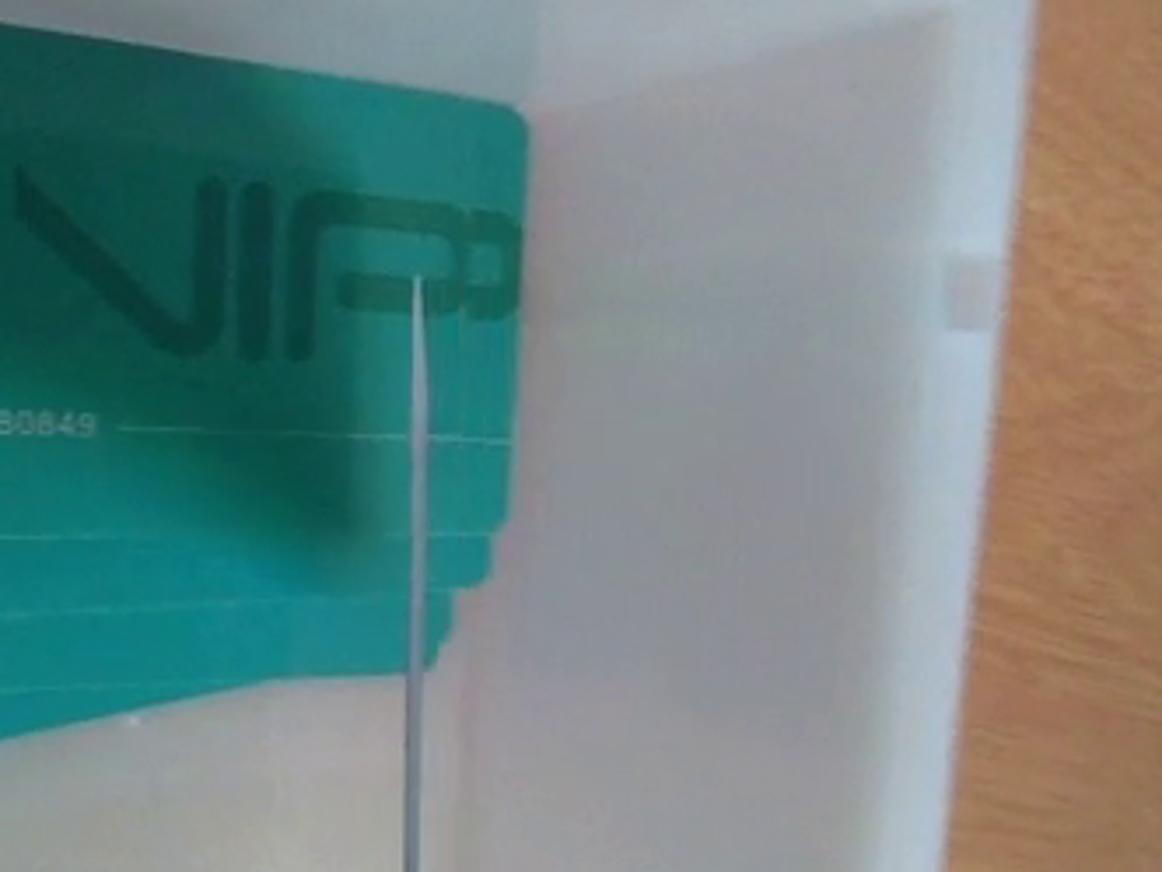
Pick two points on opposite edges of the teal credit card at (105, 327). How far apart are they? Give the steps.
Real size ≈ 5.4 cm
Opposite edges: (97, 533), (117, 43)
Apparent size = √((117 - 97)² + (533 - 43)²) = 490 px
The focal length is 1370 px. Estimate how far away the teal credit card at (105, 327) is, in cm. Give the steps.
Depth = focal length · real size / apparent size = 1370 · 5.4 / 490 = 15.1 cm
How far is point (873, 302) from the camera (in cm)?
12.9
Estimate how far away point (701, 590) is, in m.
0.15
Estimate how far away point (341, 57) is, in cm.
15.2
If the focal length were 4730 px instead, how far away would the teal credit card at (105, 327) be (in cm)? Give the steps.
Depth = focal length · real size / apparent size = 4730 · 5.4 / 490 = 52.1 cm
